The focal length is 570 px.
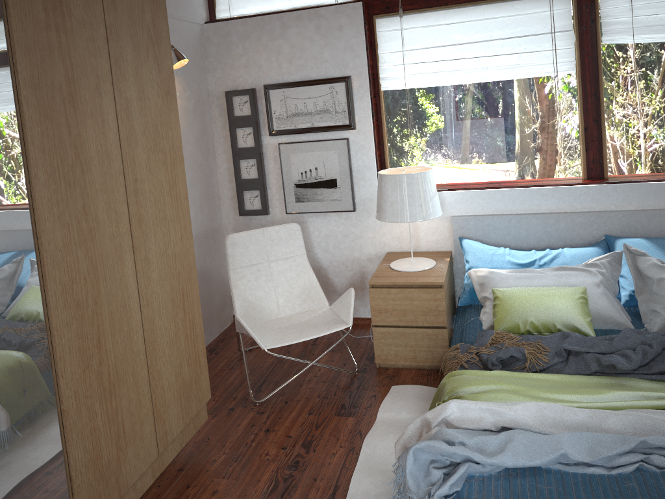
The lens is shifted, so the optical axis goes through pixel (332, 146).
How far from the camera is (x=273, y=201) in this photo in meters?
4.03

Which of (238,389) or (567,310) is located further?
(238,389)

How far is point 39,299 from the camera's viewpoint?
1745 millimetres

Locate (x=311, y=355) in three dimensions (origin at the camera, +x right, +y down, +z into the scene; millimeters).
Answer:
(-131, 1300, 3524)

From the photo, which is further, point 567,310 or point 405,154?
point 405,154

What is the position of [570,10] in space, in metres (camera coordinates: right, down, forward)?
(1.46, -0.83, 3.48)

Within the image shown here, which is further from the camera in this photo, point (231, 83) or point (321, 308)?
point (231, 83)

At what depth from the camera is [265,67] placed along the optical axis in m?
3.94

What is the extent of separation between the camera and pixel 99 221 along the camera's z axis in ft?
6.58

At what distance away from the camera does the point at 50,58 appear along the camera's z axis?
1.84 m

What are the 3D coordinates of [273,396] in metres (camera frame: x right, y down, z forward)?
(-0.32, 1.35, 3.08)

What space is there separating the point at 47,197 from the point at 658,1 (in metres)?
3.38

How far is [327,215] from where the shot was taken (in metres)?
3.93

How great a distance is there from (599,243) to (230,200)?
2457mm

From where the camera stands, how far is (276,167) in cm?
400

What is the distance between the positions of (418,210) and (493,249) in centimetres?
56

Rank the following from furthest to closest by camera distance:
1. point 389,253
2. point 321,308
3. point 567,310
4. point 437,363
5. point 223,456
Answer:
point 389,253 > point 321,308 > point 437,363 > point 567,310 > point 223,456

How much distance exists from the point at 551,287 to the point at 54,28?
8.38ft

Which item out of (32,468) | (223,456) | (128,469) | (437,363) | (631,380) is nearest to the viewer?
(32,468)

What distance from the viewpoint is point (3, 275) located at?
64.0 inches

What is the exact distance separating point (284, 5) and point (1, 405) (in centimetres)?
298

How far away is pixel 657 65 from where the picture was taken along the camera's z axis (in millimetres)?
3408

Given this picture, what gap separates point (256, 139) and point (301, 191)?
0.48m
